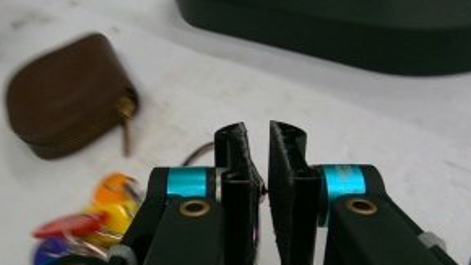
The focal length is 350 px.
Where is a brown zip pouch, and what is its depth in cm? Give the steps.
Location: (72, 96)
Endpoints: (20, 136), (129, 81)
Size in the image = √((129 - 20)² + (136 - 81)²) = 122 px
True size ≈ 7.6 cm
Distance = focal length · true size / size in the image = 350 · 7.6 / 122 = 21.8 cm
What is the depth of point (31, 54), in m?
0.355
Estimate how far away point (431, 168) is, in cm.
15.9
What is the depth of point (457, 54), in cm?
17.8
